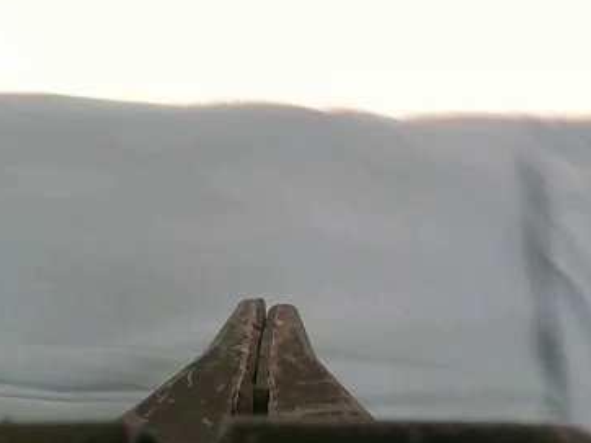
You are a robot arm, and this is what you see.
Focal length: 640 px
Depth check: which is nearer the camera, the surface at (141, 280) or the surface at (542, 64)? The closer one is the surface at (141, 280).
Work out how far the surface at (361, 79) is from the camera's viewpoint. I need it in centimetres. 32.7 cm, roughly.
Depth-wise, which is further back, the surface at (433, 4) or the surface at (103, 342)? Looks like the surface at (433, 4).
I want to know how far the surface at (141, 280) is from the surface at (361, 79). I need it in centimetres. Just about 14.8 cm.
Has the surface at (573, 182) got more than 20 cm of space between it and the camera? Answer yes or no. yes
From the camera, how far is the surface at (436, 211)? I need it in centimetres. The depth is 30.6 cm.
